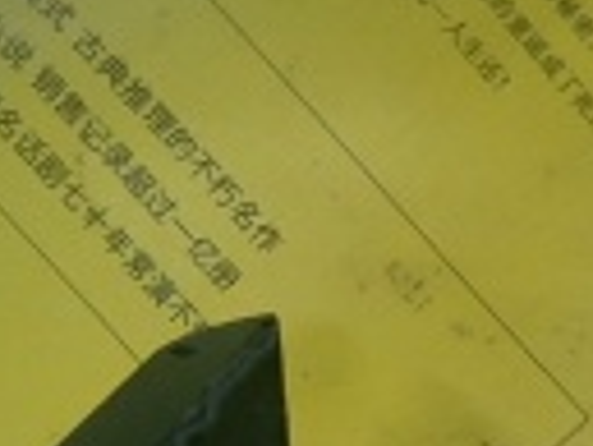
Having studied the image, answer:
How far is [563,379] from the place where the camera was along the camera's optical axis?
117 mm

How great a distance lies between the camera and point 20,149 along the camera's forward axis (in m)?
0.127

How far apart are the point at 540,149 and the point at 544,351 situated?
25 millimetres

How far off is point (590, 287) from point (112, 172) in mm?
58

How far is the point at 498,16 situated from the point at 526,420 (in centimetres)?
4.9

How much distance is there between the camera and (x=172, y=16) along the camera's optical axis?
0.409ft

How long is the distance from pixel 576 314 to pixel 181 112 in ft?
0.171

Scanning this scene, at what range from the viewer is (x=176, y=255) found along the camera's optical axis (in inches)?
4.90

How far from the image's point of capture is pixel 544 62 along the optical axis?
0.121 m

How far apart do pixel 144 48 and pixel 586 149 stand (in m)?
0.053

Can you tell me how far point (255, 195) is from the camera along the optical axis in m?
0.124

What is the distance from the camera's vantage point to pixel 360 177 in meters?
0.123

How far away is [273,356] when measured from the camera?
8.5 cm

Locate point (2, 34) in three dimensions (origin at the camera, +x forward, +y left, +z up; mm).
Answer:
(126, 31, 21)

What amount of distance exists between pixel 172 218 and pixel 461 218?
1.33 inches

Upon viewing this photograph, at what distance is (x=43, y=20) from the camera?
0.126 m

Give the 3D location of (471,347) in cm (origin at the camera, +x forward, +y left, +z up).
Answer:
(11.9, -2.1, -1.5)

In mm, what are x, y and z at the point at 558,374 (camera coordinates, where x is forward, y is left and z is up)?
(117, -31, -18)
